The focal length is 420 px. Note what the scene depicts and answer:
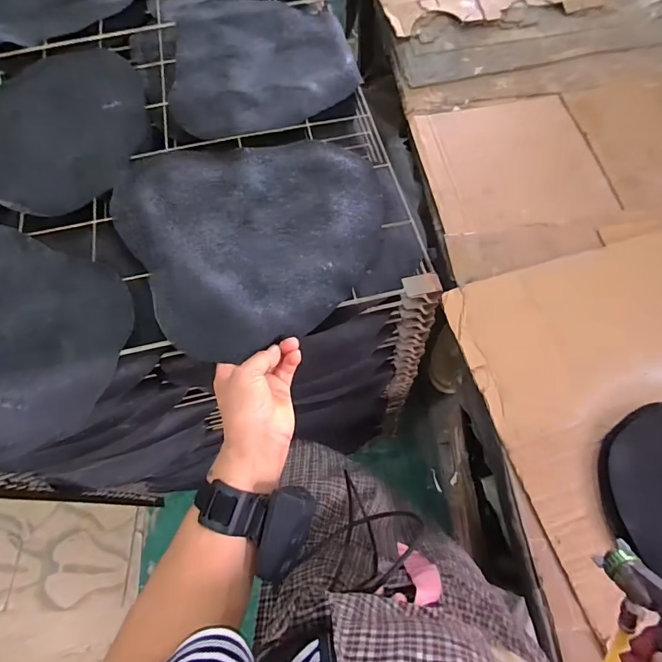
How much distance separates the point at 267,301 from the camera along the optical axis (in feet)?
1.507

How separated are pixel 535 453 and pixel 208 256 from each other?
22.33 inches

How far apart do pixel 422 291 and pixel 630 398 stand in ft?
1.519

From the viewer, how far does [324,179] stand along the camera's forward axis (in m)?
0.545

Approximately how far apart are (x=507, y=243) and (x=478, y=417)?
1.105 feet

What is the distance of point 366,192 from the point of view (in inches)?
21.03

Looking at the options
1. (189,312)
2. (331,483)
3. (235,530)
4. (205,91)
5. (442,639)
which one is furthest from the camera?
(331,483)

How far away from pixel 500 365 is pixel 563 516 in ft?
0.789

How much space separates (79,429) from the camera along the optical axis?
494 millimetres

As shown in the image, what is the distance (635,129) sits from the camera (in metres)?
0.951

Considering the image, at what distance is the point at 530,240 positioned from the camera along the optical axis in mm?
794

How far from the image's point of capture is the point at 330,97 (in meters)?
0.618

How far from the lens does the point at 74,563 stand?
131.2cm

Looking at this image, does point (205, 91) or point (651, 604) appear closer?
point (651, 604)

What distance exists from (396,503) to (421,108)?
89.6 cm

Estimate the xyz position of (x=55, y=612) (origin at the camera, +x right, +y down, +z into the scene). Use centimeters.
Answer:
(-82.0, 83.7, 123.9)

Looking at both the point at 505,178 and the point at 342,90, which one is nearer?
the point at 342,90

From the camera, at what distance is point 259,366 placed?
1.262 ft

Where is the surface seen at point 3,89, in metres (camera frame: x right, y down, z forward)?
(-0.494, -0.364, 0.628)

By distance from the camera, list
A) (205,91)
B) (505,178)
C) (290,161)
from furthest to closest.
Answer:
(505,178) → (205,91) → (290,161)

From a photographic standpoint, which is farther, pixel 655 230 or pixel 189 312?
pixel 655 230

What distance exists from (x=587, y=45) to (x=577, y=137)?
1.091ft

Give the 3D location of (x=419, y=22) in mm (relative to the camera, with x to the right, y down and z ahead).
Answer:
(232, -810, 1094)
